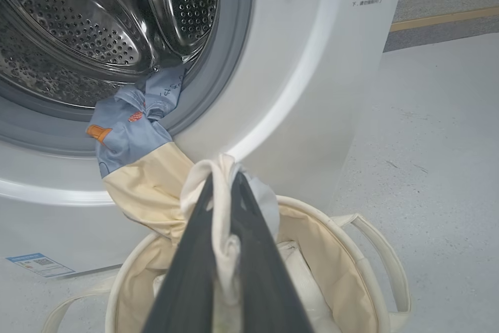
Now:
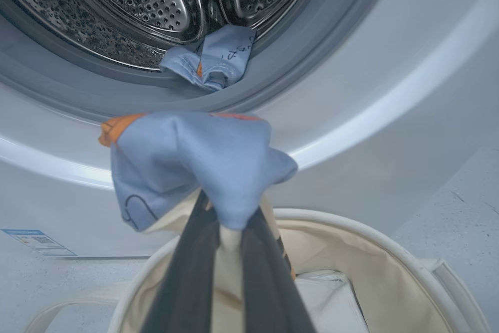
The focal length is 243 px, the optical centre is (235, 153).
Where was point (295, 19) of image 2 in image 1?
[201, 65]
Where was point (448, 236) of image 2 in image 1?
[385, 198]
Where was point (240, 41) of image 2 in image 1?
[172, 80]
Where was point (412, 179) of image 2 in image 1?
[319, 158]
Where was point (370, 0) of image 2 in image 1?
[239, 51]
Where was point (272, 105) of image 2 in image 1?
[200, 123]
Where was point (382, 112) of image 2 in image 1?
[275, 116]
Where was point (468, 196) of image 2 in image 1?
[401, 162]
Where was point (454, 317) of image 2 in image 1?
[351, 250]
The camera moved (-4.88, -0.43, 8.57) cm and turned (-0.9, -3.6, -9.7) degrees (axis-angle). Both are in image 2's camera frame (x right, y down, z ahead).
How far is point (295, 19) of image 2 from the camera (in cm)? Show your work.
In image 1: (201, 65)
Lens distortion: small
With the camera's turn undone = (201, 65) rotated by (0.9, 3.6, 9.7) degrees = (232, 58)
Shift in x = 232 - 295 = -63 px
Pixels from centre = 232 - 235 = -3 px
Depth = (focal length * move right - pixels from centre * move ahead) / shift = (243 * (-4.88) - (-3) * 8.57) / (-63) = (-1185.84 - (-25.71)) / (-63) = -1160.13 / (-63) = 18.4 cm
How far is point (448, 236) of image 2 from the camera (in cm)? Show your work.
In image 1: (385, 198)
Lens distortion: too large to triangulate
Depth: about 45.6 cm
